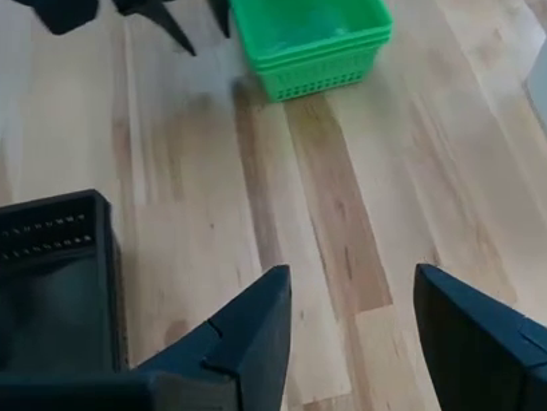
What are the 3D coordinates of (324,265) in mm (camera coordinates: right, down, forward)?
(39, 45, 322)

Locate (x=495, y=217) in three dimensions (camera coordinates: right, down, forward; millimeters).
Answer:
(176, 10, 329)

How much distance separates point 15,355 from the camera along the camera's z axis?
309mm

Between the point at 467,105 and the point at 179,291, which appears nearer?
the point at 179,291

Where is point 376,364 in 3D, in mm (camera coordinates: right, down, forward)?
(71, 109, 291)

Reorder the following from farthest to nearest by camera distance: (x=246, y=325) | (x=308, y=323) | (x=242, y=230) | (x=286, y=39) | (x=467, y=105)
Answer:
1. (x=286, y=39)
2. (x=467, y=105)
3. (x=242, y=230)
4. (x=308, y=323)
5. (x=246, y=325)

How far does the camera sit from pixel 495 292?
11.99 inches

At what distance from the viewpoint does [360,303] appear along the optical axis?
309 mm

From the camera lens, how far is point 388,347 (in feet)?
0.97

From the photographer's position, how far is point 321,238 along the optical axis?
330 millimetres

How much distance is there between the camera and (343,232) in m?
0.33

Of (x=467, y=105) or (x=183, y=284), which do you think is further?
(x=467, y=105)

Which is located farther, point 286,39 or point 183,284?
point 286,39

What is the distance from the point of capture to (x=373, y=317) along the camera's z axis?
304 mm

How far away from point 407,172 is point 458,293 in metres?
0.28

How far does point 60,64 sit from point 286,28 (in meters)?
0.21

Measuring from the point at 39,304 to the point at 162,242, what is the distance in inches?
3.66

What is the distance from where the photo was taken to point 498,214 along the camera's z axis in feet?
1.08

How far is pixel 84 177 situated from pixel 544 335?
0.36m

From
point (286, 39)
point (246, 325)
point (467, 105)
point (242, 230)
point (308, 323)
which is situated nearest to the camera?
point (246, 325)

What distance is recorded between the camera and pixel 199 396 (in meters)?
0.04

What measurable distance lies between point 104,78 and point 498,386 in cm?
42.0

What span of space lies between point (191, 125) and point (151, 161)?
0.05 meters
